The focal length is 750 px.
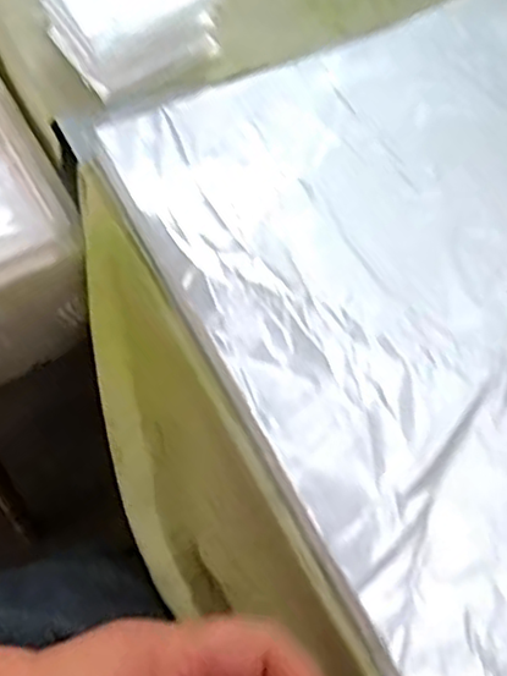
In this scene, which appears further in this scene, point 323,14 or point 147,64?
point 323,14

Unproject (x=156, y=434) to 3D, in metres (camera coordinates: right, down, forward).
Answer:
(-0.054, 0.053, 0.422)

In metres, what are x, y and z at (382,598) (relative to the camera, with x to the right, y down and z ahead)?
(0.055, 0.111, 0.334)

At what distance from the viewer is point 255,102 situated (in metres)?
0.429

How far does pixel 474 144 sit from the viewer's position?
17.39 inches

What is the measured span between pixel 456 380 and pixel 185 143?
0.194 metres

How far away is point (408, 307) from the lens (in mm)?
393

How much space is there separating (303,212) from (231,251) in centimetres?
5.2

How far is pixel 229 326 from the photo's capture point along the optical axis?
376 millimetres

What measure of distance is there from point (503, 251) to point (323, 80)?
14.8 cm

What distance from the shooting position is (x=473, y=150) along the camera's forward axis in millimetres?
440

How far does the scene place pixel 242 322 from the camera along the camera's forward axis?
37.8 centimetres

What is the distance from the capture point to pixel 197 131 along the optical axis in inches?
16.48

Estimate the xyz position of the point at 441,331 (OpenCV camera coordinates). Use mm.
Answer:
(96, -4, 388)

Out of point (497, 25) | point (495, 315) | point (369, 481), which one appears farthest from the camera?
point (497, 25)

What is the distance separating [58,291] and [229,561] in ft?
0.667

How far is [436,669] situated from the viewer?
0.326 meters

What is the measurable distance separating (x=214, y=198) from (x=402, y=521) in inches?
7.51

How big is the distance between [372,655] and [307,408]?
11.0 cm

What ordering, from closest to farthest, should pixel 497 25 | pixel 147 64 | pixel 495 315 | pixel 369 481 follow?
pixel 369 481, pixel 495 315, pixel 147 64, pixel 497 25

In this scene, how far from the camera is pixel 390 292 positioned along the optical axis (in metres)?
0.396

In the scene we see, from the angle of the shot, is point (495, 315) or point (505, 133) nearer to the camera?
point (495, 315)

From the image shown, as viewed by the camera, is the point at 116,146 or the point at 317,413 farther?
the point at 116,146
